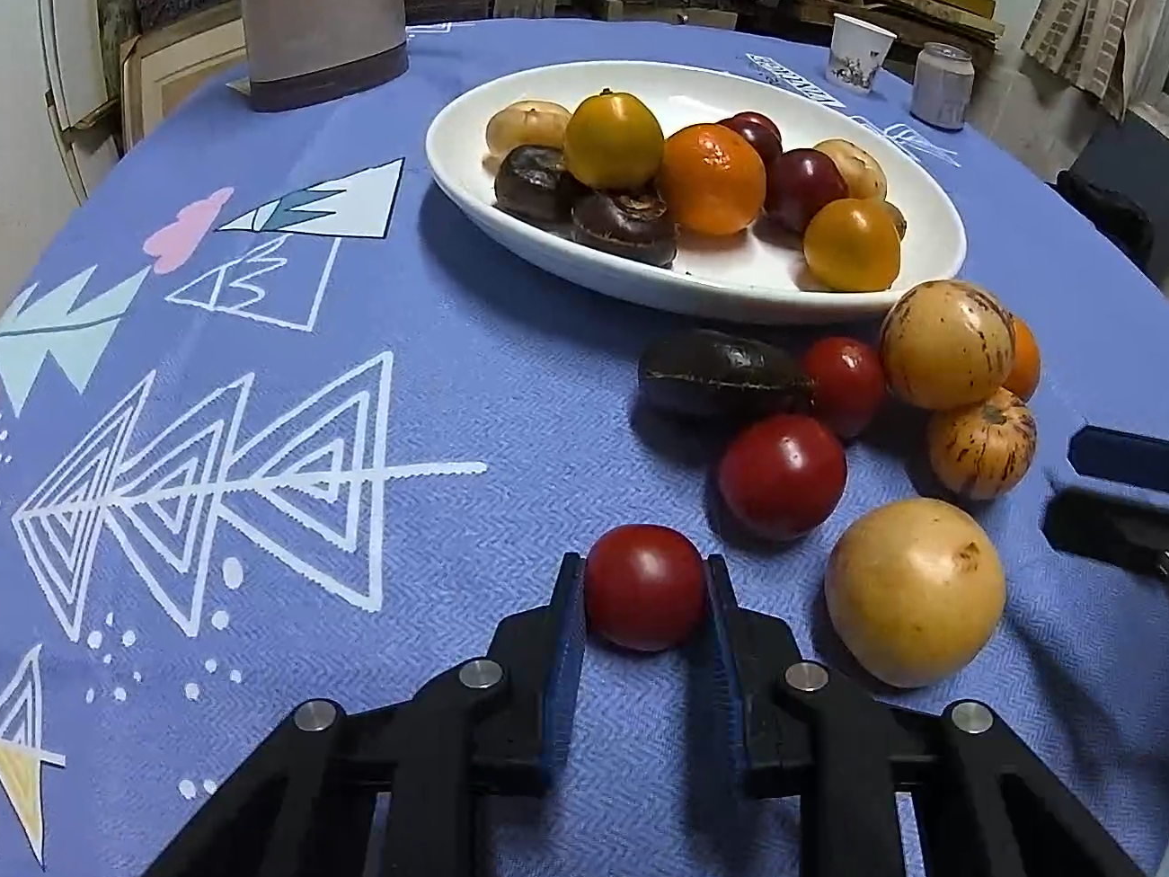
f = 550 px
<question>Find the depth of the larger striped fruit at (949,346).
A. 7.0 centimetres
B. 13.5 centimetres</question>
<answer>B</answer>
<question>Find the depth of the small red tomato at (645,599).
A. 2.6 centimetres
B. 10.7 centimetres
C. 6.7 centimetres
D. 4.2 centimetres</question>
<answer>B</answer>
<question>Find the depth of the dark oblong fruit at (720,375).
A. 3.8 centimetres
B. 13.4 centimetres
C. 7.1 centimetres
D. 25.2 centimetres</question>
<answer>B</answer>
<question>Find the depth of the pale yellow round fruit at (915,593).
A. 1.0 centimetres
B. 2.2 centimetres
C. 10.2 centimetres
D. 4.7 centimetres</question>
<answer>C</answer>
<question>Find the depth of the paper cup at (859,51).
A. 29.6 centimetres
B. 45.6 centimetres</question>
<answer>B</answer>
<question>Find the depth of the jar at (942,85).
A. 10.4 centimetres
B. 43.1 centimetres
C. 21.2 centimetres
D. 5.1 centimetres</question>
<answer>B</answer>
